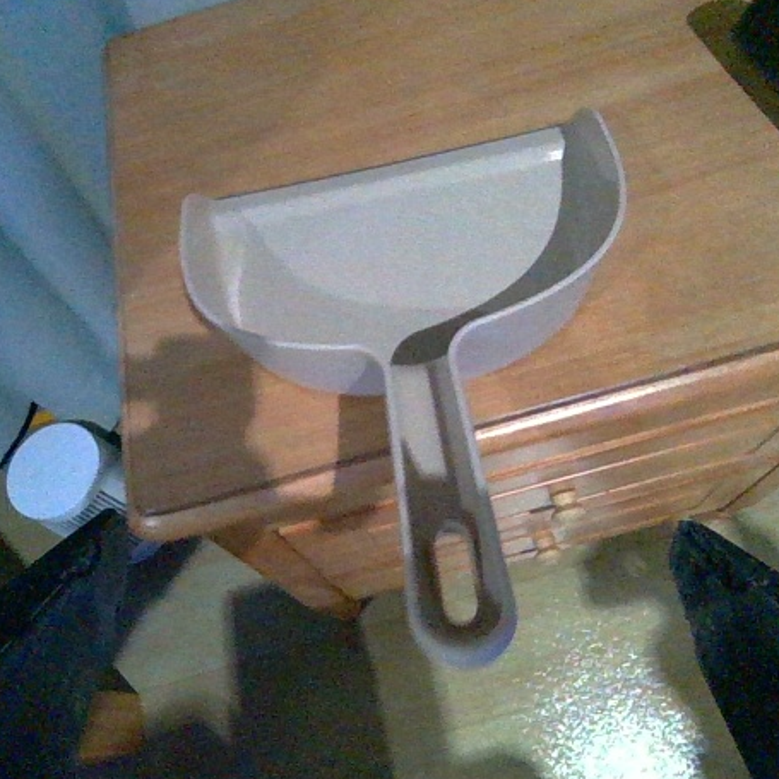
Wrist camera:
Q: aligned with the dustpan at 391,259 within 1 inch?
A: Nope.
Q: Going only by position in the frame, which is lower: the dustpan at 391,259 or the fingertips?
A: The fingertips.
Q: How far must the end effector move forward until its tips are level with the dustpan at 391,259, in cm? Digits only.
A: 29.0
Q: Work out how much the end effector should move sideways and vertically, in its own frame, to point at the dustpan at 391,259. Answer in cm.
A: right 2.1 and down 5.5
